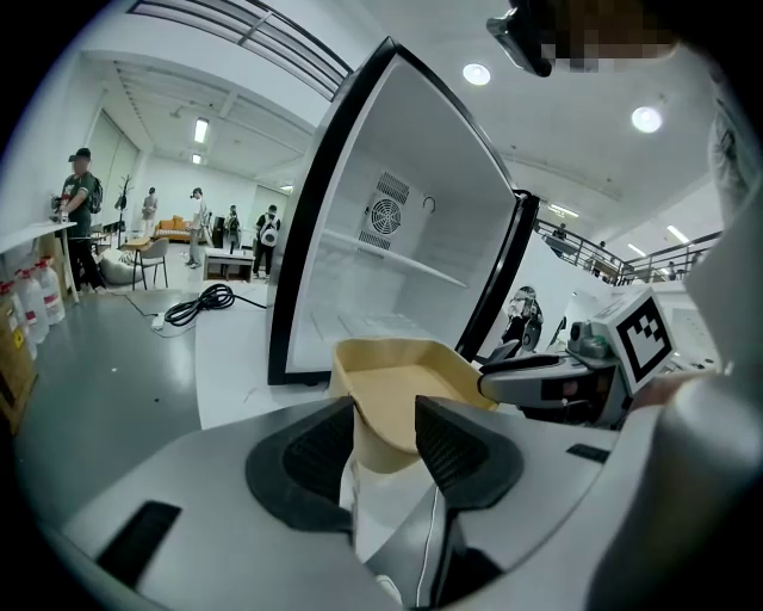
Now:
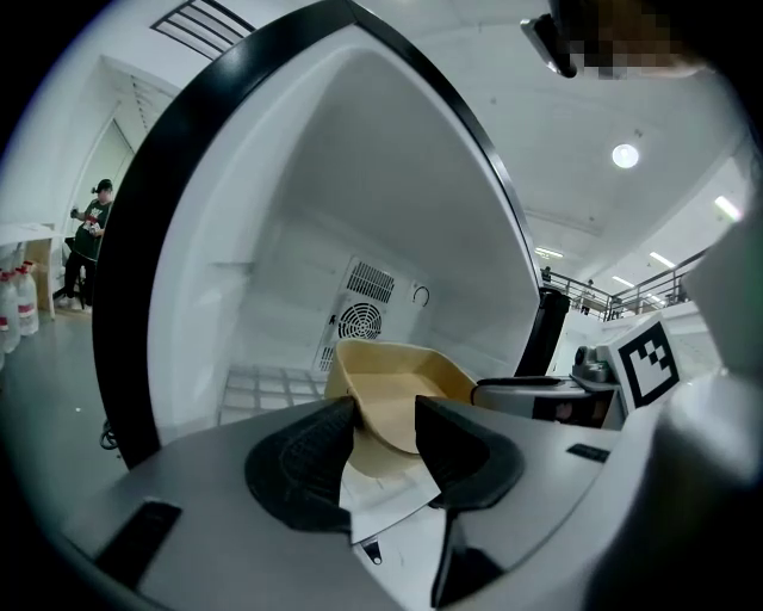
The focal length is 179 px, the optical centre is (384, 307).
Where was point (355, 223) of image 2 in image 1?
[383, 143]
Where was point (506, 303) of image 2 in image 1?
[491, 203]
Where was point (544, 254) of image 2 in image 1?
[559, 212]
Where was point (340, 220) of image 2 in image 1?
[372, 142]
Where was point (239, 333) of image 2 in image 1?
hidden
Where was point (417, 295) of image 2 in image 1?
[426, 202]
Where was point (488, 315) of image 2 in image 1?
[479, 213]
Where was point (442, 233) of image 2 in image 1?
[438, 143]
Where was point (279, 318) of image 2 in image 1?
[332, 203]
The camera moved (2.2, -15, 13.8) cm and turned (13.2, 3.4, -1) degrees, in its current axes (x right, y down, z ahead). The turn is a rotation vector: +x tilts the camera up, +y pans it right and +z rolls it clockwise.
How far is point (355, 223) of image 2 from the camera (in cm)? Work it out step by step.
Same point in image 1: (383, 143)
Lens distortion: too large to triangulate
Depth ~ 22.7 cm
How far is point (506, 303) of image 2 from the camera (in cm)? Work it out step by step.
Same point in image 1: (491, 203)
Lens distortion: too large to triangulate
Depth ~ 28.8 cm
